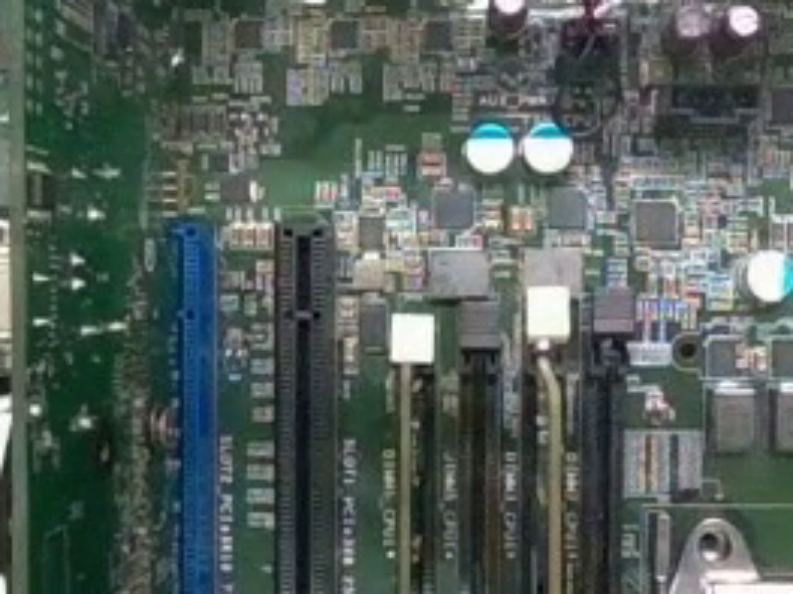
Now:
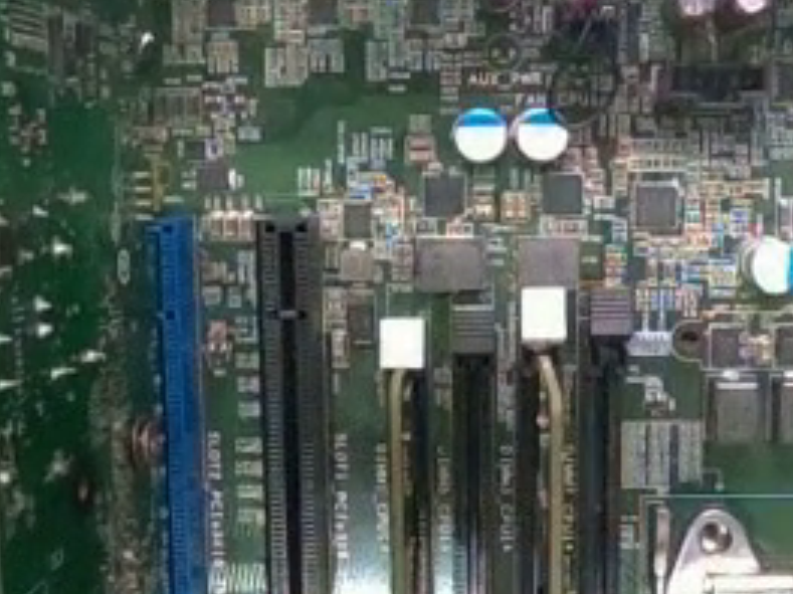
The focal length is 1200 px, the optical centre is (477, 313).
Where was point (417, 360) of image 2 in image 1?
[427, 355]
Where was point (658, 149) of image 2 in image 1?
[658, 168]
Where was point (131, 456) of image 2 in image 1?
[148, 437]
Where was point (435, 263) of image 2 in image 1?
[444, 271]
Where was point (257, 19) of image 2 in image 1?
[282, 42]
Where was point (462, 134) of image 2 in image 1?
[473, 147]
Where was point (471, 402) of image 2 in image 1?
[478, 407]
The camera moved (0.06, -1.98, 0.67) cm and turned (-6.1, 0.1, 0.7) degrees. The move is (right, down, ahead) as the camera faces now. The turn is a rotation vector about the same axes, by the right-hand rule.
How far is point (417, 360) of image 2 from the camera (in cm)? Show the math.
Same point in image 1: (427, 355)
Lens distortion: small
Without the rotation = (427, 355) rotated by (6.1, -0.1, -0.7) degrees = (425, 228)
Disparity in y = 228 - 360 = -132 px
Pixels from centre = 228 - 313 = -85 px
Depth = (focal length · move down - pixels from centre · move ahead) / disparity = (1200 · (-1.98) - (-85) · 0.67) / (-132) = (-2376 - (-56.95)) / (-132) = -2319.05 / (-132) = 17.6 cm
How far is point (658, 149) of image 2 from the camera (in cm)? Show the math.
Same point in image 1: (658, 168)
Lens distortion: small
Without the rotation = (658, 168) rotated by (6.1, -0.1, -0.7) degrees = (657, 34)
Disparity in y = 34 - 149 = -115 px
Pixels from centre = 34 - 313 = -279 px
Depth = (focal length · move down - pixels from centre · move ahead) / disparity = (1200 · (-1.98) - (-279) · 0.67) / (-115) = (-2376 - (-186.93)) / (-115) = -2189.07 / (-115) = 19.0 cm
